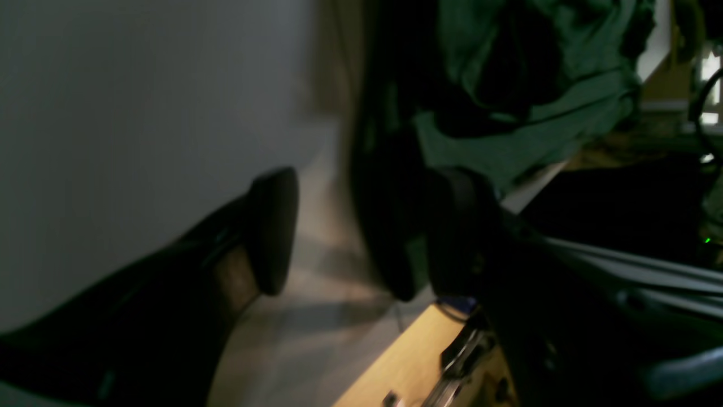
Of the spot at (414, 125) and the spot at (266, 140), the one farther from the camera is the spot at (414, 125).
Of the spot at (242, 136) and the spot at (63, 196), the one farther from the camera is the spot at (242, 136).
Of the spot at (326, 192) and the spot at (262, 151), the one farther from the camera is the spot at (326, 192).
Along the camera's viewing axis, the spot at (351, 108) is 13.4 cm out.
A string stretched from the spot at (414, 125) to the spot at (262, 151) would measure 7.5 cm.
